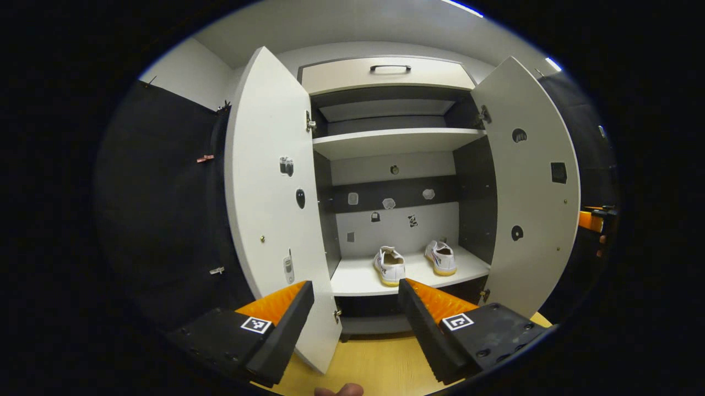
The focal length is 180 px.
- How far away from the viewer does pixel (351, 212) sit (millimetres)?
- About 661 mm.
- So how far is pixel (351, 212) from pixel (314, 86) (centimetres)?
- About 51 cm.
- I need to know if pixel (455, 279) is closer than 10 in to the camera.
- No.
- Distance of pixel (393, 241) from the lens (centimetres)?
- About 65 cm.
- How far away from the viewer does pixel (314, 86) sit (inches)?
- About 15 in.
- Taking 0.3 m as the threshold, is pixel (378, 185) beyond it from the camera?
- Yes.
